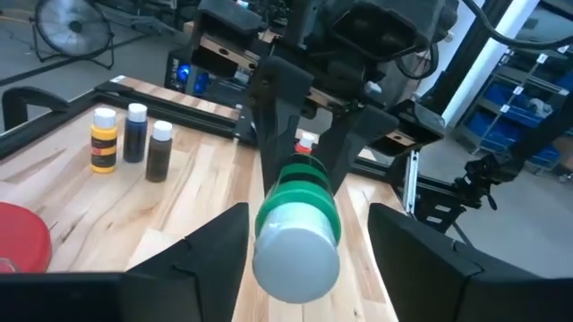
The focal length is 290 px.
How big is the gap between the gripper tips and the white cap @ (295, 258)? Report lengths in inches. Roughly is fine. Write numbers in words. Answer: one inch
